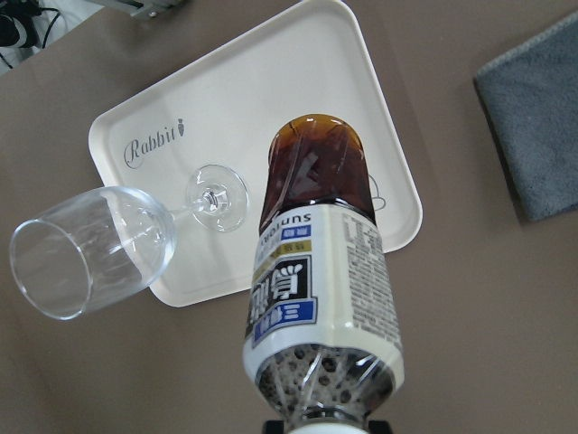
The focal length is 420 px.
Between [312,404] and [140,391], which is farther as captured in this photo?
[140,391]

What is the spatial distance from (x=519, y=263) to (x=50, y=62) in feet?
1.662

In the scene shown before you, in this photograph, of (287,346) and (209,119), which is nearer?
(287,346)

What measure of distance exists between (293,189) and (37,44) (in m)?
0.566

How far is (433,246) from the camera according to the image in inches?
14.20

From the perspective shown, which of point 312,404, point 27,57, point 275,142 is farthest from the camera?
point 27,57

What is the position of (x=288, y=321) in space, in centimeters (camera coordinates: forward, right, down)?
(14.7, -0.1, 3.7)

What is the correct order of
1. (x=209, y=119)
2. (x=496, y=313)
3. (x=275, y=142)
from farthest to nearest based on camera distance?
(x=209, y=119) > (x=496, y=313) > (x=275, y=142)

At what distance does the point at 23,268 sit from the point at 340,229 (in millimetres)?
203

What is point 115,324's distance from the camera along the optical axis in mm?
521

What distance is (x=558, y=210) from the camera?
0.995 ft

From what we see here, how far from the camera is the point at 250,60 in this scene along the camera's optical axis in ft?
1.229

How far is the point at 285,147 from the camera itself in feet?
0.707

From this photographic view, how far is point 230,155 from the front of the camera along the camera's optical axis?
1.331ft

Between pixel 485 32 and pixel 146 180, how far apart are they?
34.4 centimetres

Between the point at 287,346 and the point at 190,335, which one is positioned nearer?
the point at 287,346

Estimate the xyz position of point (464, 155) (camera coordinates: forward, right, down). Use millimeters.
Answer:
(334, 140, -48)

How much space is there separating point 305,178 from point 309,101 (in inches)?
7.58

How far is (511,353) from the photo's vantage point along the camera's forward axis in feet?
1.181

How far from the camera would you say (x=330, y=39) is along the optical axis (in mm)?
346

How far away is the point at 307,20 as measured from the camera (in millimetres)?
349

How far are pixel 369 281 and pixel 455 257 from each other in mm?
226

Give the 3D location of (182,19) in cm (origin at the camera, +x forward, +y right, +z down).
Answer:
(38.8, -10.0, -18.2)
